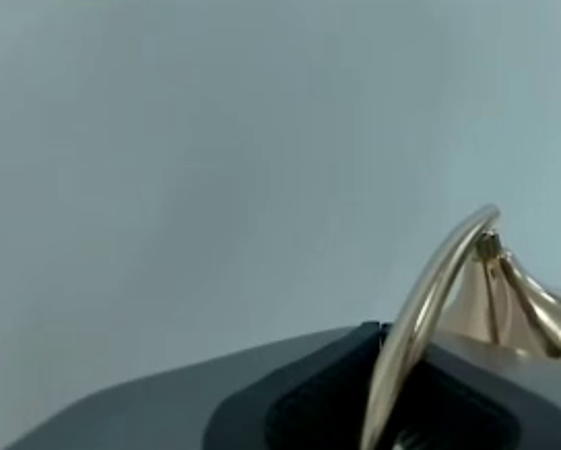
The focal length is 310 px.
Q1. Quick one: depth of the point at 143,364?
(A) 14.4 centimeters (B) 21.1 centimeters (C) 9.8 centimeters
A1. (A) 14.4 centimeters

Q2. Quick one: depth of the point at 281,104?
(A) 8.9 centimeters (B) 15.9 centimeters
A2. (B) 15.9 centimeters

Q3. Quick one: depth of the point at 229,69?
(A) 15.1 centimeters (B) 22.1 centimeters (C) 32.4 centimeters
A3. (A) 15.1 centimeters

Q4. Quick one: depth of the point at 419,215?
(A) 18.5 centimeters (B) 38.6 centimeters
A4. (A) 18.5 centimeters

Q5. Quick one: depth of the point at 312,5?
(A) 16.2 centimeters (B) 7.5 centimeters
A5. (A) 16.2 centimeters

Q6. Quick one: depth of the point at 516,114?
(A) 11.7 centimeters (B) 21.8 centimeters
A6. (B) 21.8 centimeters

